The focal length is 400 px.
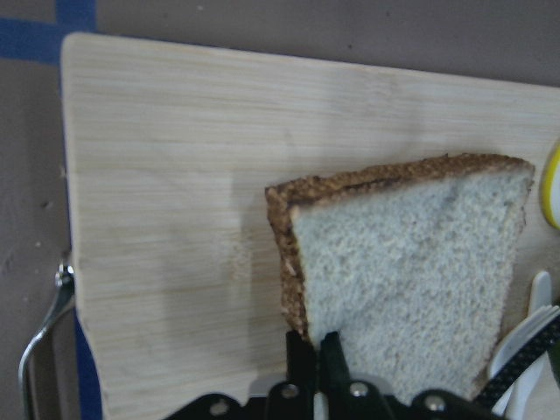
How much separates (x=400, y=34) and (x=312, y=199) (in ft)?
0.230

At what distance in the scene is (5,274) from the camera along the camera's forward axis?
119mm

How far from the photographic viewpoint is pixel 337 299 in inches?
5.66

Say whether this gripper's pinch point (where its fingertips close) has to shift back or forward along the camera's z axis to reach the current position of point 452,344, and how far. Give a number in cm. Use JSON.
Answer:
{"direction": "forward", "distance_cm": 2.9}

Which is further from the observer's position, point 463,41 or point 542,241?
point 542,241

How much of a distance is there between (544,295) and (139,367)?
7.98 inches

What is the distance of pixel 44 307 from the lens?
12.5 centimetres

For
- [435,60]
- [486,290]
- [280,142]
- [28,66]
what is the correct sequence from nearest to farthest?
[28,66] → [280,142] → [435,60] → [486,290]

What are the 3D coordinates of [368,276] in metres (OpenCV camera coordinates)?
(0.031, 0.025, 0.148)

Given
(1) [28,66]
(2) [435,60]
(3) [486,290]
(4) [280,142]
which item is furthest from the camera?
(3) [486,290]

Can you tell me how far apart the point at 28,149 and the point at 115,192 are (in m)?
0.026

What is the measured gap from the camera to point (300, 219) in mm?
126

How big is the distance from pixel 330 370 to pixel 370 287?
1.43 inches

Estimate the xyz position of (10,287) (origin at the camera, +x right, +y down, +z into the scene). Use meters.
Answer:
(-0.082, 0.024, 0.120)

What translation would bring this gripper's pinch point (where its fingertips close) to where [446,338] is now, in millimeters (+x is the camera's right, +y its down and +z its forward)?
(63, 0, 25)

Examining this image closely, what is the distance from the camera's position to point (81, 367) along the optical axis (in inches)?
5.42

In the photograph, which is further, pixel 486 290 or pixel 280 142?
pixel 486 290

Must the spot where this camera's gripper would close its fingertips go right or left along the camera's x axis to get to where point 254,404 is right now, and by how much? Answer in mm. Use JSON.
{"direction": "left", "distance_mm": 20}

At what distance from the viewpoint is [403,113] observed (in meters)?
0.146

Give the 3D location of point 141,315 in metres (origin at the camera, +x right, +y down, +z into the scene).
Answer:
(-0.046, 0.035, 0.129)

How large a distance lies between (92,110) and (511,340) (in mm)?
217

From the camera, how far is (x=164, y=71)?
11.1 centimetres

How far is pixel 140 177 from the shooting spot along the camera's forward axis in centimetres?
11.6

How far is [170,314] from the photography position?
133mm

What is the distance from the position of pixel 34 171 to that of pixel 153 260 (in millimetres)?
42

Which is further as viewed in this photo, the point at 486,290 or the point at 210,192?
the point at 486,290

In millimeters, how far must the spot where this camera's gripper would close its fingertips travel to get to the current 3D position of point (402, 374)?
47
